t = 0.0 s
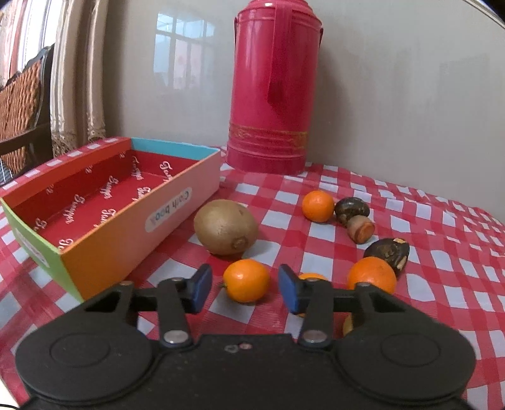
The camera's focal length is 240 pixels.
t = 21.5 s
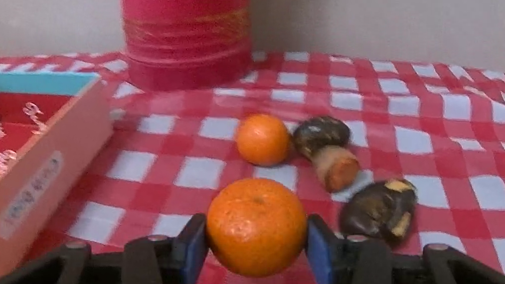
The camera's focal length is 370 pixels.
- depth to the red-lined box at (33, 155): 20.4 cm
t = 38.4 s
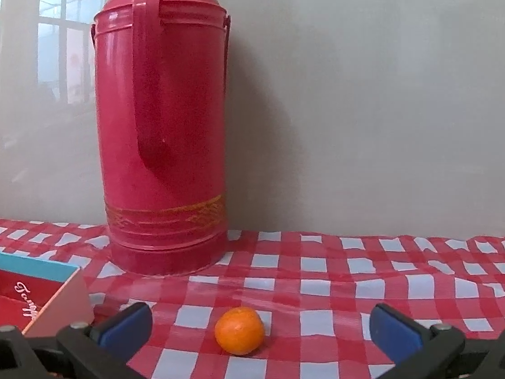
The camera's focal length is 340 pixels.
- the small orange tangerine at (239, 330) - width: 4.0 cm
